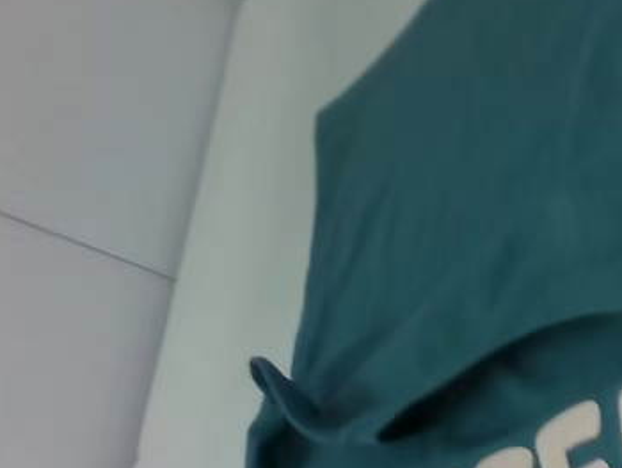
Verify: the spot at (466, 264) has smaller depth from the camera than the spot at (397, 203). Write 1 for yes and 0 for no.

1

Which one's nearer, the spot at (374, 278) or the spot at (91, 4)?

The spot at (374, 278).

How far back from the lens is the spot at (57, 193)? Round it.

Approximately 44 inches.

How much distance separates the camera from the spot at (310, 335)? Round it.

Approximately 27 inches.

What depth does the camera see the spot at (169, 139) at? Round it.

Approximately 47 inches.

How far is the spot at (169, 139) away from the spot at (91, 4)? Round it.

Approximately 7 inches.

